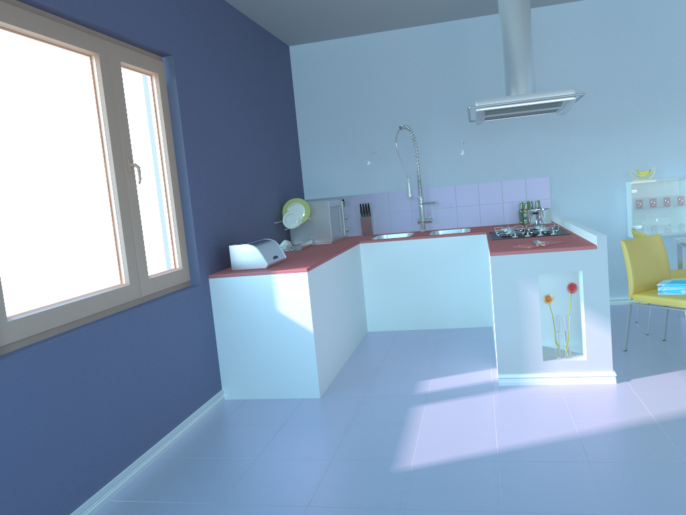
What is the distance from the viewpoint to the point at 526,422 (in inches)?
110

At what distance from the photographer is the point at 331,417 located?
122 inches

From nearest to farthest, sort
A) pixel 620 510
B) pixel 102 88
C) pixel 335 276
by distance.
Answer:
pixel 620 510 → pixel 102 88 → pixel 335 276

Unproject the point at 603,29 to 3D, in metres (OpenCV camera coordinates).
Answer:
(2.09, -1.83, 4.77)

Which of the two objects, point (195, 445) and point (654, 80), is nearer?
point (195, 445)

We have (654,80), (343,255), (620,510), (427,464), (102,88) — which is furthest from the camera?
(654,80)

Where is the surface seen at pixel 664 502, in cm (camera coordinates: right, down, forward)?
(110, 84, 203)

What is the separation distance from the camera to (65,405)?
2228 millimetres

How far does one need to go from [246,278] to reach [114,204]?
0.92 metres

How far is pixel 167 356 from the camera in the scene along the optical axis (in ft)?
9.72

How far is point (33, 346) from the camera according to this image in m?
2.13

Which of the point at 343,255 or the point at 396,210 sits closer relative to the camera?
the point at 343,255

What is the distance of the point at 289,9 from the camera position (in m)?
4.30

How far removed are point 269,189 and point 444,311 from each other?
168 centimetres

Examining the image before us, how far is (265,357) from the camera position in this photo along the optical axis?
136 inches

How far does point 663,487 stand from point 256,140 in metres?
3.33

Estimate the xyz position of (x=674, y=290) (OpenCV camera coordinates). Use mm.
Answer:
(1947, 191, 3484)

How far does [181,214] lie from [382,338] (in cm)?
199

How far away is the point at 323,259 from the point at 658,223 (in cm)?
282

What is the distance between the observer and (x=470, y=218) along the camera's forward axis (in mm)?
5172

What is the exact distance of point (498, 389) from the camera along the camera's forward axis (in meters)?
3.27

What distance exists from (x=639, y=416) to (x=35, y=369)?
256cm

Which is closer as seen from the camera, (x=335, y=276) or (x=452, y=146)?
(x=335, y=276)
